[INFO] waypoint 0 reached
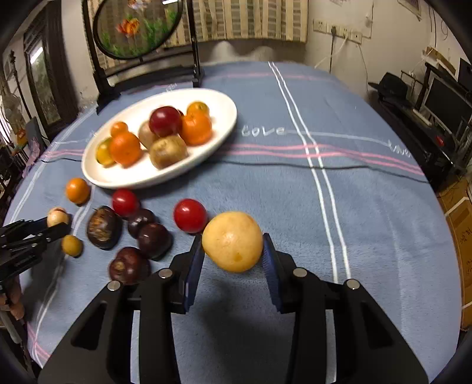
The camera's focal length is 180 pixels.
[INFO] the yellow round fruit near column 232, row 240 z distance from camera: 9.8 cm
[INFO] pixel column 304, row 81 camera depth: 37.5 cm
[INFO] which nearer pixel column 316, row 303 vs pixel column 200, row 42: pixel column 316, row 303
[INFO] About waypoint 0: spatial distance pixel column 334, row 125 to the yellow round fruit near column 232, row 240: 26.0 cm
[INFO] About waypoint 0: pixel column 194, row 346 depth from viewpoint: 9.8 cm
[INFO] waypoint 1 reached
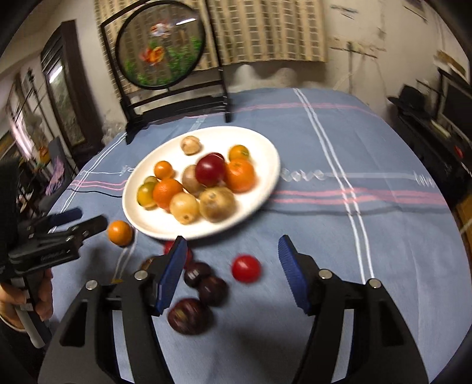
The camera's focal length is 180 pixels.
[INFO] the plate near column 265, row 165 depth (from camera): 26.6 cm
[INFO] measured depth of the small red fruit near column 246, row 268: 15.8 cm
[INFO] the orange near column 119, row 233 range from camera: 21.2 cm
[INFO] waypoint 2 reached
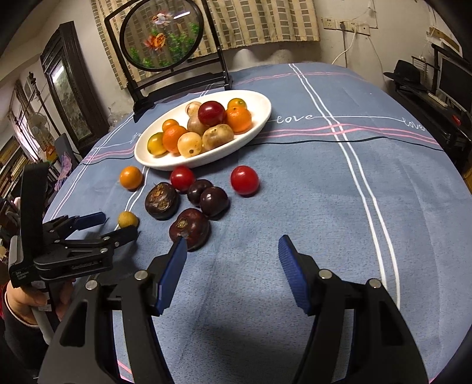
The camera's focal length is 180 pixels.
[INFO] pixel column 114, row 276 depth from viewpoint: 16.2 cm
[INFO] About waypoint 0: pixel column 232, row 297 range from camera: 12.4 cm
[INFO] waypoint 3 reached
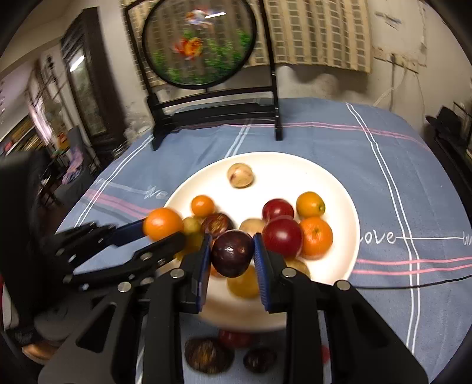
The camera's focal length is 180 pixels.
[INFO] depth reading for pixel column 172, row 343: 3.8 cm
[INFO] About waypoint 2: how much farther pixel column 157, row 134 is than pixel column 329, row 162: 8.2 cm
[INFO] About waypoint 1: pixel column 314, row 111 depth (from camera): 39.5 cm
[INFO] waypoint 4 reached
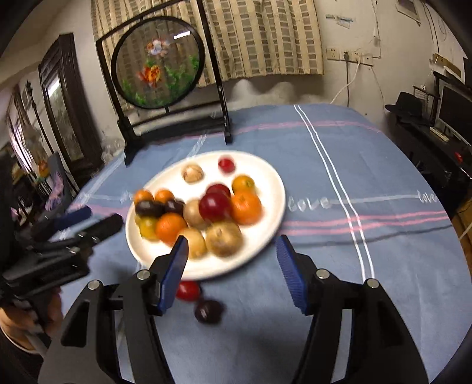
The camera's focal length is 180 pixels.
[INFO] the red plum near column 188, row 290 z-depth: 17.3 cm
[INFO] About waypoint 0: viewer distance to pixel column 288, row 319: 10.8 cm
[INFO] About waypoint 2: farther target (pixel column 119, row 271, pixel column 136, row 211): pixel column 136, row 211
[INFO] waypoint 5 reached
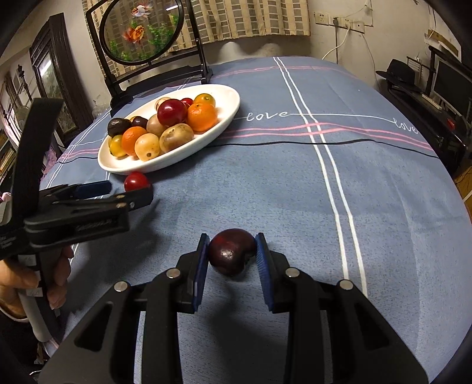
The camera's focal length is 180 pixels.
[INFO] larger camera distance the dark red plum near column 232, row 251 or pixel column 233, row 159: pixel column 233, row 159
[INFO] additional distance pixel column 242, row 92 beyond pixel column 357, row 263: 22.3 cm
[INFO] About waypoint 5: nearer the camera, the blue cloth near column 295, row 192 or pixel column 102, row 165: the blue cloth near column 295, row 192
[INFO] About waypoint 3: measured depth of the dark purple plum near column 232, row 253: 10.2 cm
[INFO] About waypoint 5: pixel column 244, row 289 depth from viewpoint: 11.6 cm
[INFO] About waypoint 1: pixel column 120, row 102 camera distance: 46.0 cm
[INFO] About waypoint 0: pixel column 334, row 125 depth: 24.6 cm
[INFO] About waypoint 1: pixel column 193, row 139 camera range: 33.4 cm
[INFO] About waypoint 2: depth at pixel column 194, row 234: 15.9 cm
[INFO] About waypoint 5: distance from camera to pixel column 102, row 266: 14.3 cm
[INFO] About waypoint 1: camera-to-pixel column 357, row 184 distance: 21.9 cm
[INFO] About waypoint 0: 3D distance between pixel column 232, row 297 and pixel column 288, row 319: 4.8 cm
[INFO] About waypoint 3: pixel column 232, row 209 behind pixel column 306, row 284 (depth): 19.4 cm
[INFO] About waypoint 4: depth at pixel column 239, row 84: 95.7 cm
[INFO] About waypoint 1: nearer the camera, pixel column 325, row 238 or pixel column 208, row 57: pixel column 325, row 238
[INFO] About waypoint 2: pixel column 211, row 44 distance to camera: 77.3 cm
